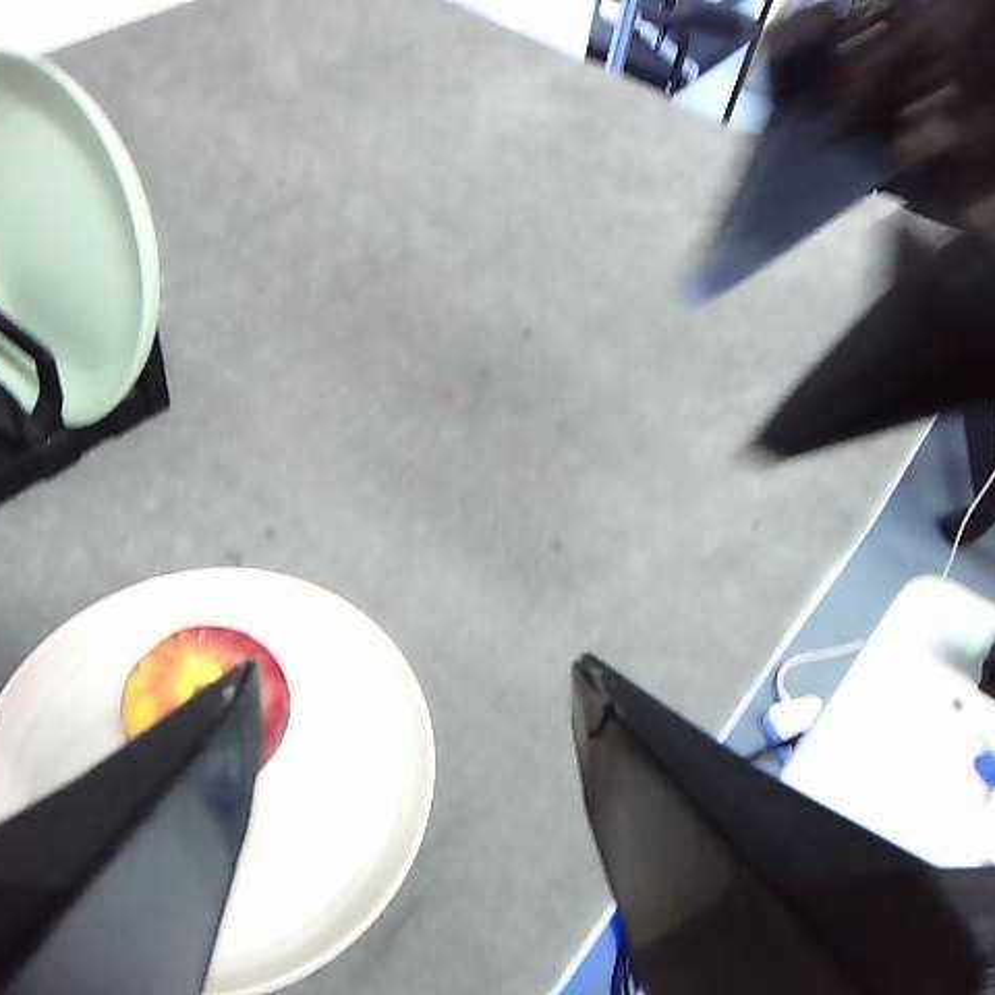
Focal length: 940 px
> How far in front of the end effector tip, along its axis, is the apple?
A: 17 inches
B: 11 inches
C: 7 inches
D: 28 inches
B
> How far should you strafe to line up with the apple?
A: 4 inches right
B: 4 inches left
B
